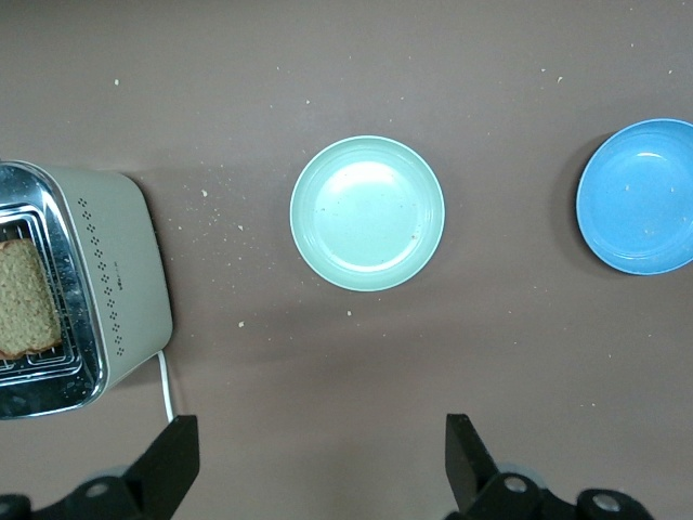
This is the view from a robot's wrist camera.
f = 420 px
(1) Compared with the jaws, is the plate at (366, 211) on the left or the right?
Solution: Right, judging by the image.
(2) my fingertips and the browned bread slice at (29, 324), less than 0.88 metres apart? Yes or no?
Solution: yes
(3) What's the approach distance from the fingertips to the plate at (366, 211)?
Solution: Something like 40 centimetres.
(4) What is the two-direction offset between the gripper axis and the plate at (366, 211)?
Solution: Shift 3 centimetres right and 10 centimetres up.
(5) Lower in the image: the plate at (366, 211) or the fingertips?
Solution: The fingertips are lower in the image.
